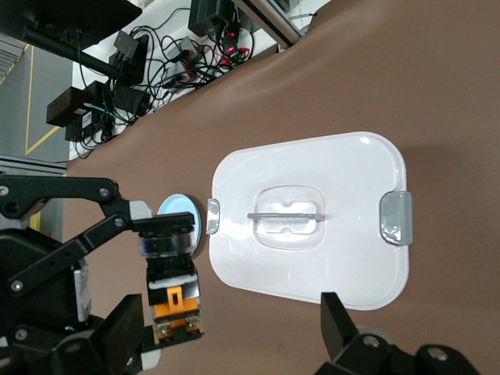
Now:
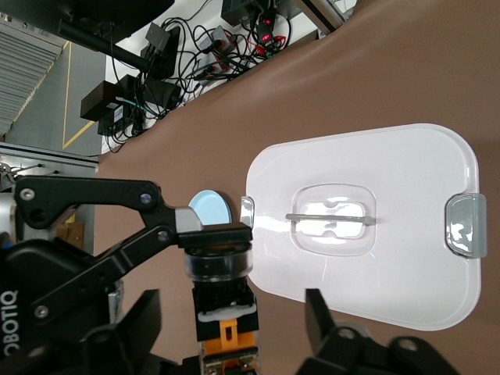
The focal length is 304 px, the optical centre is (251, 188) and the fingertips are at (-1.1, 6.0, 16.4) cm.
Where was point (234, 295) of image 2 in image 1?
[180, 269]
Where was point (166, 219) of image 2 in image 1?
[121, 209]
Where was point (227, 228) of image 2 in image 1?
[174, 215]
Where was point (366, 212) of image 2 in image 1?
[316, 210]
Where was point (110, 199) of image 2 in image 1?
[73, 193]
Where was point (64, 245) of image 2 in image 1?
[35, 233]
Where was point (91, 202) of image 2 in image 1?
[58, 197]
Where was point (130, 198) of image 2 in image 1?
[91, 192]
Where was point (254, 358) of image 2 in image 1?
[197, 320]
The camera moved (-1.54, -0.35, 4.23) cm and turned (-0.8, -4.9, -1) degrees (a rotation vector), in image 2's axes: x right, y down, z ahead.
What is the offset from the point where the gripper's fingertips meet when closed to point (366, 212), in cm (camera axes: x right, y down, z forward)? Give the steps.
Same point in image 1: (316, 210)
Lens distortion: small
Without the rotation = (316, 210) rotated by (0.8, 4.9, 1) degrees = (343, 208)
Disparity in x = 343 − 366 = -23 px
Pixels from centre = 343 − 251 = 92 px
Depth = (focal length × move right − pixels from centre × move ahead) / disparity = (304 × (-1.54) − 92 × 4.23) / (-23) = (-468.16 − 389.16) / (-23) = -857.32 / (-23) = 37.3 cm
Right of the camera = (x − centre x) × depth / focal length = (366 − 251) × 37.3 / 304 = 14.1 cm
Down from the camera = (y − centre y) × depth / focal length = (212 − 188) × 37.3 / 304 = 2.9 cm
Offset = (right, down, depth) − fingertips = (14.1, 2.9, 37.3) − (-1.1, 6.0, 16.4) = (15.2, -3.1, 20.9) cm
Between the fingers? no
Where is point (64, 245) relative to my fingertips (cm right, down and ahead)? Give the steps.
Same point in image 1: (35, 233)
Lens distortion: small, but the shift is too small to rely on once the turn is undone
Estimated depth ≈ 17.3 cm
Right of the camera ≈ -10.8 cm
Down from the camera ≈ 3.3 cm
Offset = (right, down, depth) − fingertips = (-10.8, 3.3, 17.3) − (-1.1, 6.0, 16.4) = (-9.7, -2.7, 0.9) cm
Between the fingers? no
